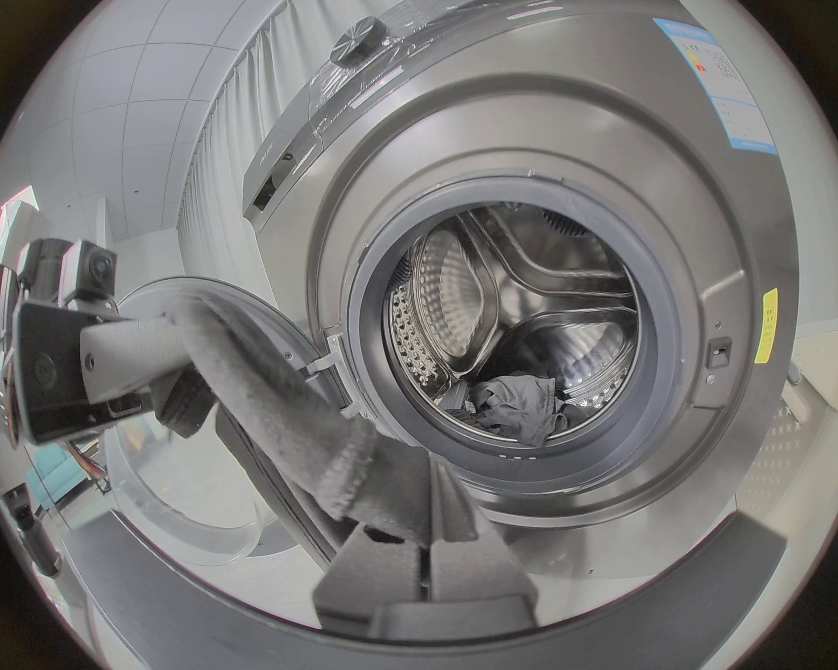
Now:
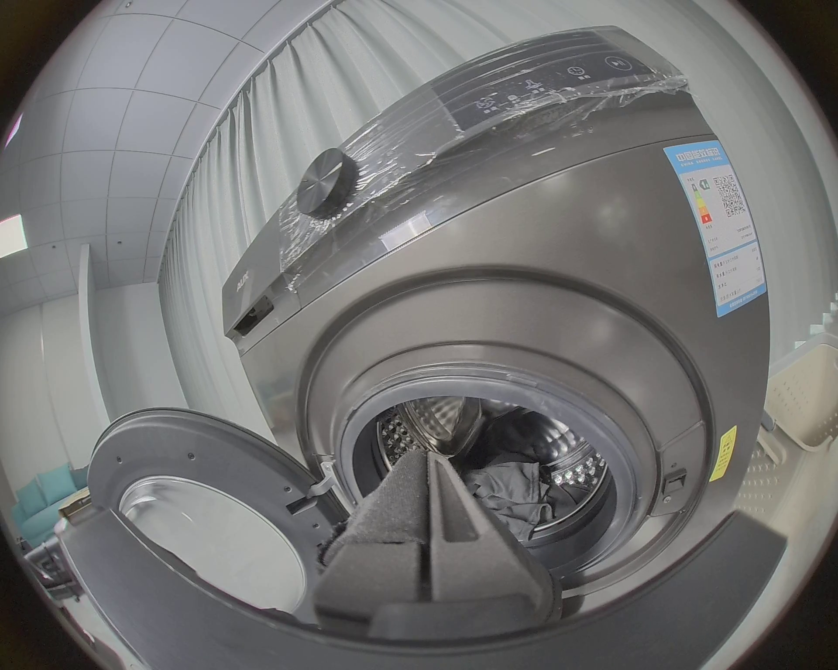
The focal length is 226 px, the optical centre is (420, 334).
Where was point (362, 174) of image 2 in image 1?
[390, 33]
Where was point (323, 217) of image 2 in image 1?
[353, 65]
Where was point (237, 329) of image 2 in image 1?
[256, 203]
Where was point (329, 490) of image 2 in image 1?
[332, 366]
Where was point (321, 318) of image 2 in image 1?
[341, 155]
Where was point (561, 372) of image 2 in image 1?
[587, 178]
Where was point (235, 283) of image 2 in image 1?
[258, 158]
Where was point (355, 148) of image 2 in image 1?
[386, 18]
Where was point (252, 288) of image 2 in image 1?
[275, 153]
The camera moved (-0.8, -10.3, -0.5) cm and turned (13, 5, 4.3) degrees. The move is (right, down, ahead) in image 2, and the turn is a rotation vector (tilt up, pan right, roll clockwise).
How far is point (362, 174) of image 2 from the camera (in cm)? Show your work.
Match in image 1: (390, 33)
Lens distortion: too large to triangulate
Depth ≈ 14.8 cm
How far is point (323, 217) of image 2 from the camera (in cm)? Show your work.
Match in image 1: (353, 65)
Lens distortion: too large to triangulate
Depth ≈ 16.3 cm
